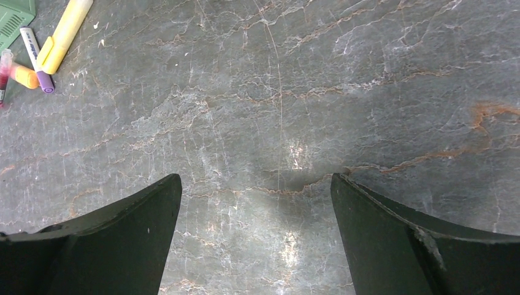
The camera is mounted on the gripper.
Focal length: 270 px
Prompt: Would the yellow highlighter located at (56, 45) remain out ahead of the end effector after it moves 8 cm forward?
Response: Yes.

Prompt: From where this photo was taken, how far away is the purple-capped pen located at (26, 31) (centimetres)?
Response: About 36.3 cm.

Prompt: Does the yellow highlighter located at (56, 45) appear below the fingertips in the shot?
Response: No.

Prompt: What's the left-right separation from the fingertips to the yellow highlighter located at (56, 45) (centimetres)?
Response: 23.7 cm left.

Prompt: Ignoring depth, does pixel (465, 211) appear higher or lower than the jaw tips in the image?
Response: Lower.

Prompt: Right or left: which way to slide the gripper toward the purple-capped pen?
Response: Left.

